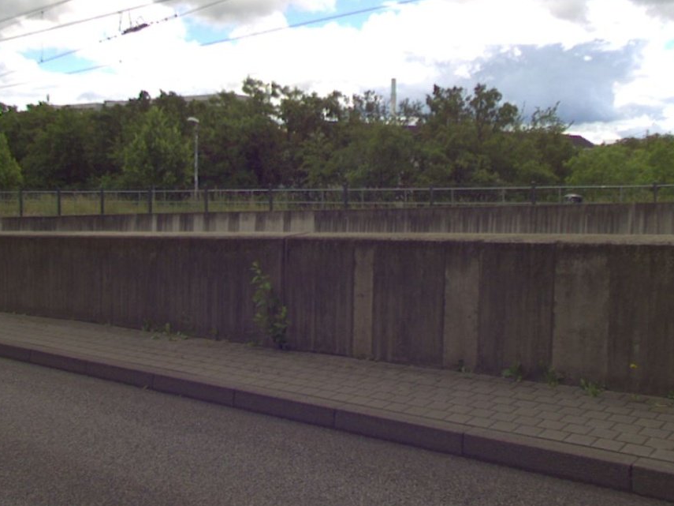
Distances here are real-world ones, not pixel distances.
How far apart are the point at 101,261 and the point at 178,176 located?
27.7 meters

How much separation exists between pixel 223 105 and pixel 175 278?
55.4 meters

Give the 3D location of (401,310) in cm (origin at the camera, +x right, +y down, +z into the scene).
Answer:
(53, 46, 661)

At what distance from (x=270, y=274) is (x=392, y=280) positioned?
4.52 feet

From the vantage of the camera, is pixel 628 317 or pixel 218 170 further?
pixel 218 170

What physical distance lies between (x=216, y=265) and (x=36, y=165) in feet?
234

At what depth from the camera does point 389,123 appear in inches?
2244

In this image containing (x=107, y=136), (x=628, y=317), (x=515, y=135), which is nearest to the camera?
(x=628, y=317)

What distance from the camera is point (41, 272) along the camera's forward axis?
9895 mm

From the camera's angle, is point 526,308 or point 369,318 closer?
point 526,308

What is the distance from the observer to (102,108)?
7379cm

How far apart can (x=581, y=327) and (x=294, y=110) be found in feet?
188

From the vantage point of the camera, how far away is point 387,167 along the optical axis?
52.9 meters

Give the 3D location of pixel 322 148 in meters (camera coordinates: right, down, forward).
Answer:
(-1.15, -7.63, 58.87)

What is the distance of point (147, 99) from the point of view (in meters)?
75.2

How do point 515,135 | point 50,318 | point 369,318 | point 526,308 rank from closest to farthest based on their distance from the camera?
point 526,308 → point 369,318 → point 50,318 → point 515,135

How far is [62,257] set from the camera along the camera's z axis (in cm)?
959

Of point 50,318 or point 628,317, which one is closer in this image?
point 628,317

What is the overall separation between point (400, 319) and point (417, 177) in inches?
1869

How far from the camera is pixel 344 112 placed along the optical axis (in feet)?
227

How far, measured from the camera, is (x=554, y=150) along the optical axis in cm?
6559

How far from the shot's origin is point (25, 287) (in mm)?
10127

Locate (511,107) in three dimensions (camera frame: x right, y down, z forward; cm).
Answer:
(1388, -1131, 6323)
